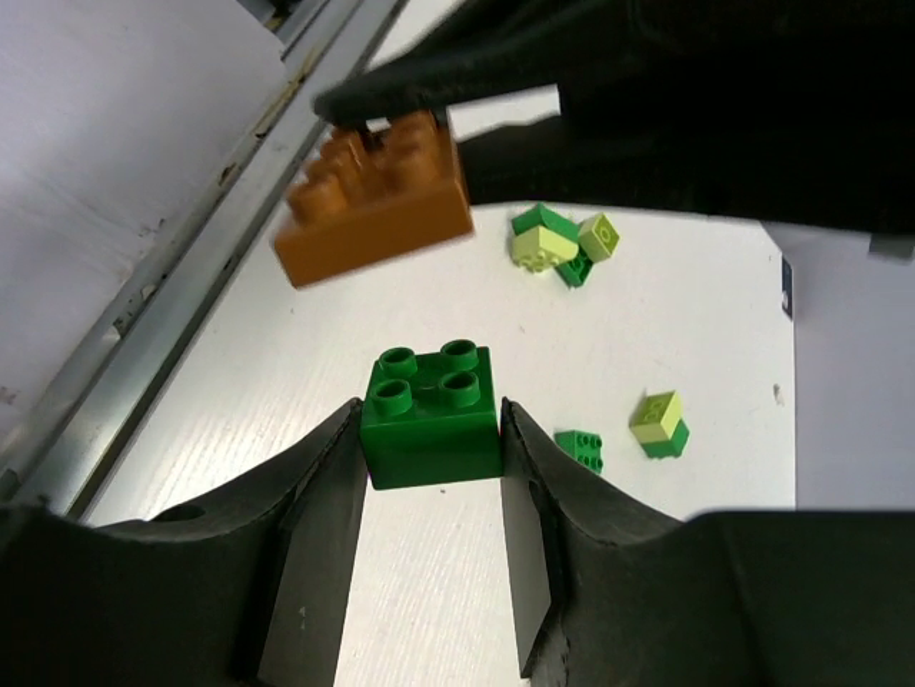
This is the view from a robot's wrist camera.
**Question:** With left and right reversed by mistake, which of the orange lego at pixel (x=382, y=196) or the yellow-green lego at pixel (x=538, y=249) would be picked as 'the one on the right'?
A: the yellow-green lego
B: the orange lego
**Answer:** B

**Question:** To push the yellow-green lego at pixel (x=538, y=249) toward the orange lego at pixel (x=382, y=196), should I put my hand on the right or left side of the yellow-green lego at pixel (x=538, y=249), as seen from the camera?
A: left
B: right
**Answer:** B

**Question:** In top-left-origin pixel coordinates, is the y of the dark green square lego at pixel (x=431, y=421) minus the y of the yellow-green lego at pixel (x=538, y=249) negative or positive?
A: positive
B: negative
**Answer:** A

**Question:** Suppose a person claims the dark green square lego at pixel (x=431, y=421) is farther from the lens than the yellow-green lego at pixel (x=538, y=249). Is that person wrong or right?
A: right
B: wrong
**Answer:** B

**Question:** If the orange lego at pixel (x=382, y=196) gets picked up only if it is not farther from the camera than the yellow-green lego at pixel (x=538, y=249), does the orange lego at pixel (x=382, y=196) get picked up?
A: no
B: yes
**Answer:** B

